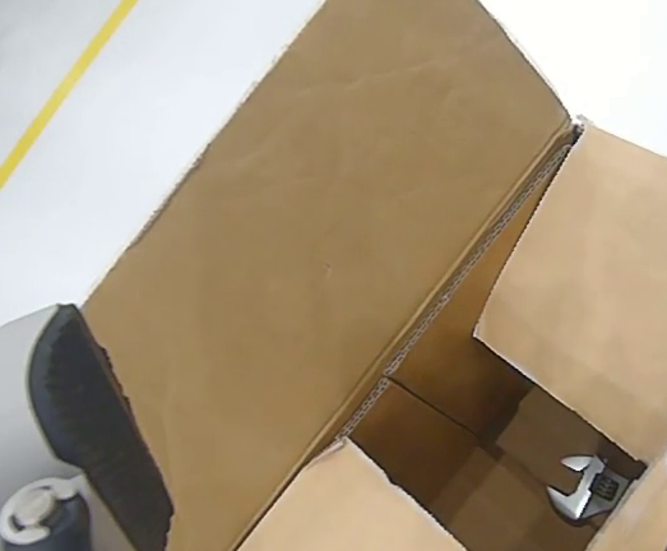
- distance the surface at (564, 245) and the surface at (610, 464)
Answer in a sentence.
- The surface at (564, 245) and the surface at (610, 464) sit about 16.2 cm from each other.
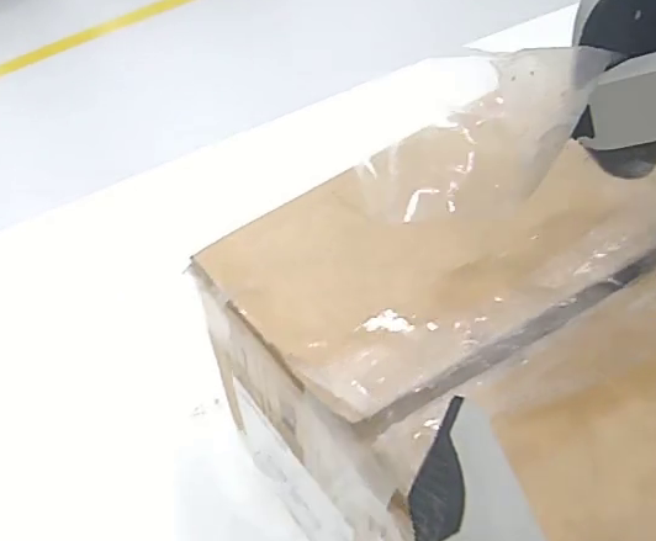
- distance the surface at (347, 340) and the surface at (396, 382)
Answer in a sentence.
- The surface at (347, 340) and the surface at (396, 382) sit about 2.6 cm from each other.
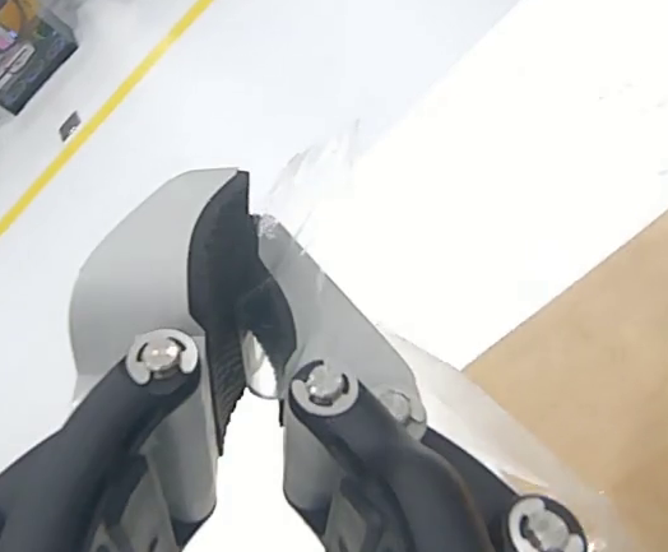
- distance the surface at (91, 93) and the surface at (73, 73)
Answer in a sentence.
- The surface at (91, 93) and the surface at (73, 73) sit about 26.5 cm from each other.
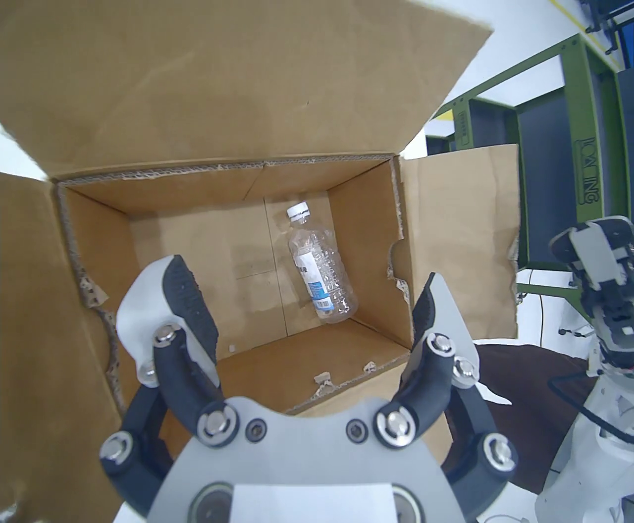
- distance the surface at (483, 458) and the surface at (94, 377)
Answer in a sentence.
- The surface at (483, 458) and the surface at (94, 377) sit about 22.6 cm from each other.
